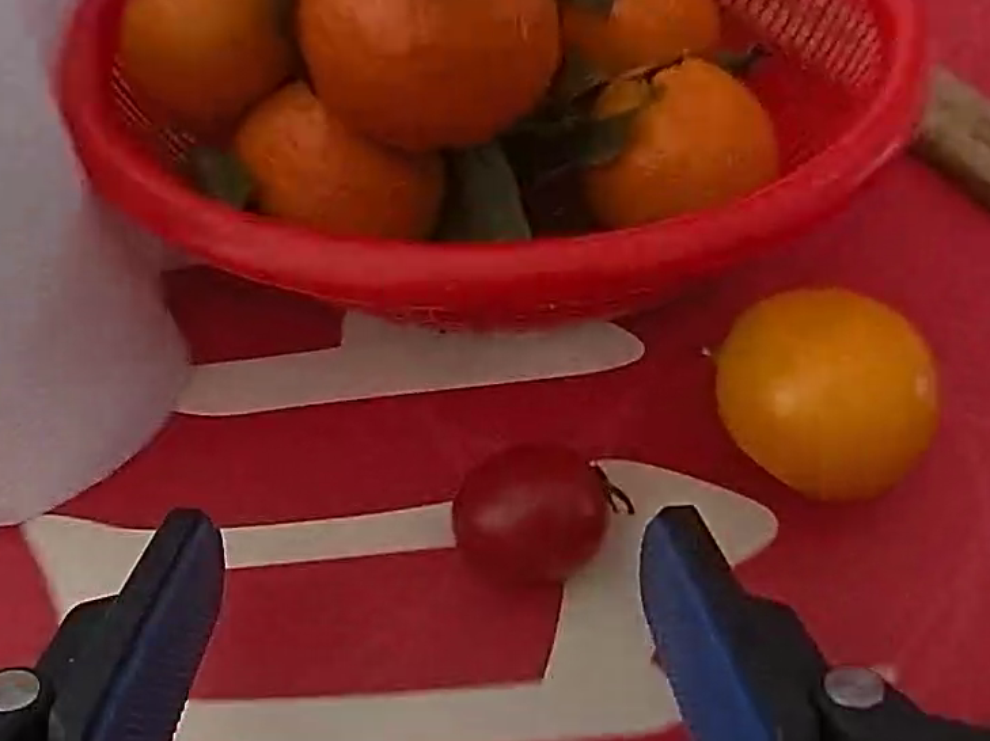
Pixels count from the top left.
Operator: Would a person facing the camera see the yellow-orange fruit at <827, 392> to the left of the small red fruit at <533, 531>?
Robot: Yes.
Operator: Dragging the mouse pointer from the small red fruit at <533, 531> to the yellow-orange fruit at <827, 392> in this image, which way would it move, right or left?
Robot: Right.
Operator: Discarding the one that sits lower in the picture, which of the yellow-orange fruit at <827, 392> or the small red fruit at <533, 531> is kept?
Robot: The yellow-orange fruit.
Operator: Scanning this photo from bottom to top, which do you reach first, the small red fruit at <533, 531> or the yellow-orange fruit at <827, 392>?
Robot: The small red fruit.
